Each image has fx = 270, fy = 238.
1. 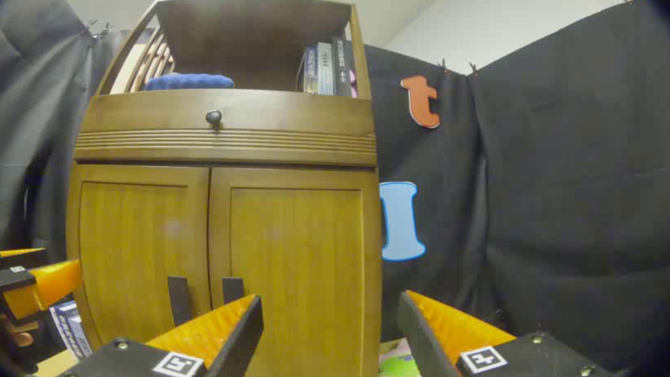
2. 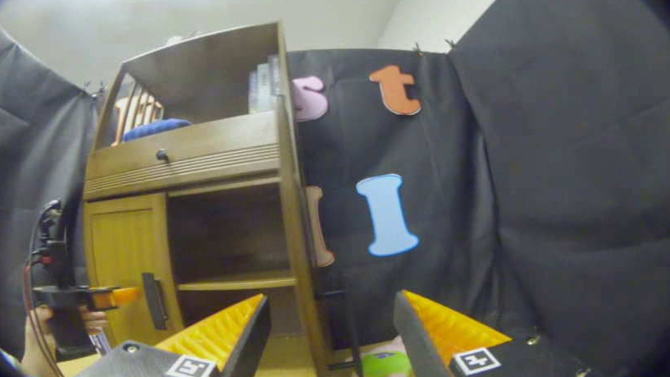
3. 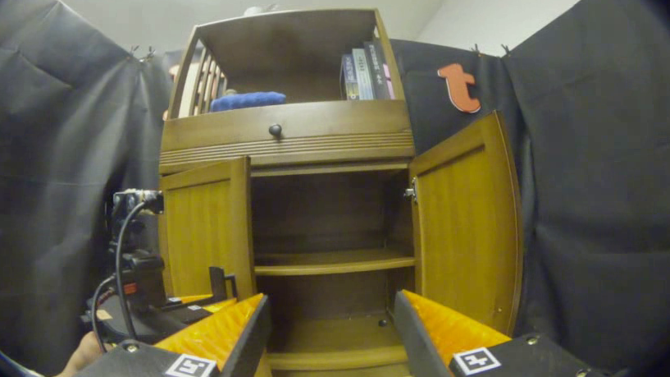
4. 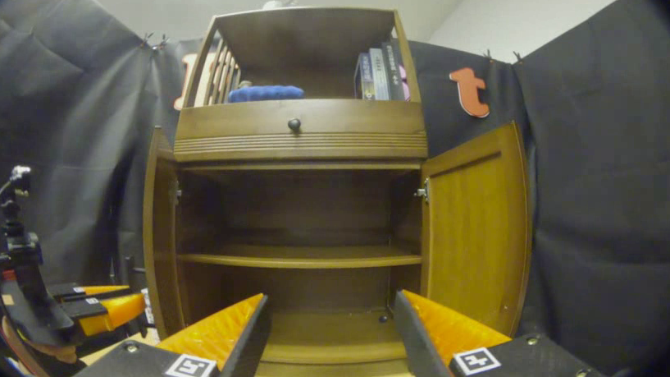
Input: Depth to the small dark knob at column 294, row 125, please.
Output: The estimated depth of the small dark knob at column 294, row 125 from the camera is 0.508 m.
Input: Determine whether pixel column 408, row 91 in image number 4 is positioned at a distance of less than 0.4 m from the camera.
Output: No.
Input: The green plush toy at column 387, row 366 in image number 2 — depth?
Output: By my estimate, the green plush toy at column 387, row 366 in image number 2 is 0.449 m from the camera.
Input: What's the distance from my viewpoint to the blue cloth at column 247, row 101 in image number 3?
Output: The depth of the blue cloth at column 247, row 101 in image number 3 is 0.553 m.
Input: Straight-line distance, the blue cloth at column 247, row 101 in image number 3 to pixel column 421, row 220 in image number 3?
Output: distance from the blue cloth at column 247, row 101 in image number 3 to pixel column 421, row 220 in image number 3 is roughly 0.477 m
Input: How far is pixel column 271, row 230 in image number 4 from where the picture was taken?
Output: From where the picture was taken, pixel column 271, row 230 in image number 4 is about 0.841 m away.
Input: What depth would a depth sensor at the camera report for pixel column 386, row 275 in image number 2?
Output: The depth of pixel column 386, row 275 in image number 2 is 0.811 m.
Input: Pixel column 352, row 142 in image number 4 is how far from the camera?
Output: Pixel column 352, row 142 in image number 4 appears at a camera distance of 0.524 m.
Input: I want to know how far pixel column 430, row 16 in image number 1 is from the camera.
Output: Pixel column 430, row 16 in image number 1 sits 1.753 m from the camera.
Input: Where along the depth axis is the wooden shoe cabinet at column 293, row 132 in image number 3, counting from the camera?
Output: The wooden shoe cabinet at column 293, row 132 in image number 3 appears at a camera distance of 0.516 m.
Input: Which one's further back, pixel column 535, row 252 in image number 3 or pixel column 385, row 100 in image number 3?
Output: Between pixel column 535, row 252 in image number 3 and pixel column 385, row 100 in image number 3, the greater distance from the camera belongs to pixel column 535, row 252 in image number 3.
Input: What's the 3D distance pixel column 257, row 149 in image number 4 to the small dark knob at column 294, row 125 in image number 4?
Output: The small dark knob at column 294, row 125 in image number 4 lies at a distance from pixel column 257, row 149 in image number 4 of about 0.094 m.
